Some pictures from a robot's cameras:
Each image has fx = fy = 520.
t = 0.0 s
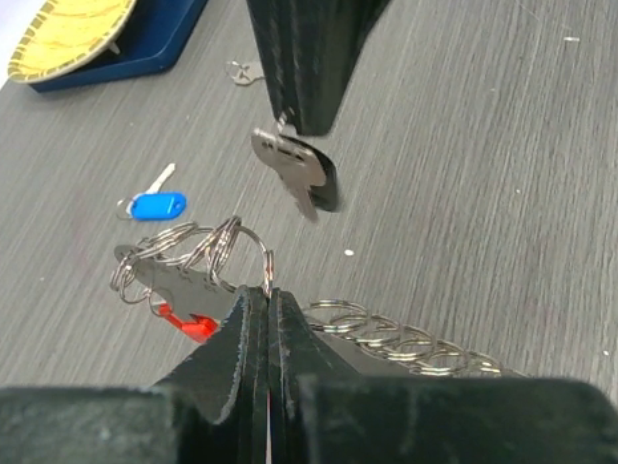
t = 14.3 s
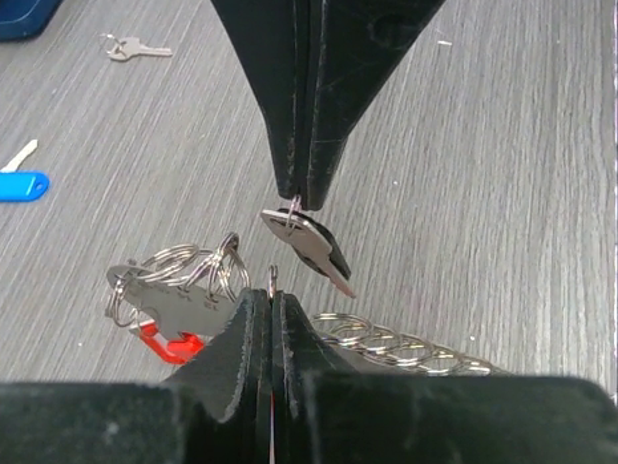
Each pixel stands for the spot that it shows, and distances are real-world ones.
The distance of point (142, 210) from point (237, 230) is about 6.3 centimetres.
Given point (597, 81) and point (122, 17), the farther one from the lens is point (122, 17).
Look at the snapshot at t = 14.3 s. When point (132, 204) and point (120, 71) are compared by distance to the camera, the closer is point (132, 204).
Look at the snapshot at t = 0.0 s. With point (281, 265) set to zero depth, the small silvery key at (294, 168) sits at -16.7 centimetres.
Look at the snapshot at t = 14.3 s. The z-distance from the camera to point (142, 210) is 30.7 centimetres.
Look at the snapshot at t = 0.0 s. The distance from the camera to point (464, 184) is 29.8 centimetres.
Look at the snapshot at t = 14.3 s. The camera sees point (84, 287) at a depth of 28.6 centimetres.
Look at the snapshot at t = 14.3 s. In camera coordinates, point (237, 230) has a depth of 28.8 centimetres.
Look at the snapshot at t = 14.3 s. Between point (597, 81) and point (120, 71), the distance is 31.1 centimetres.
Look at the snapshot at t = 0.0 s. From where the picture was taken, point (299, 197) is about 16.1 centimetres away.
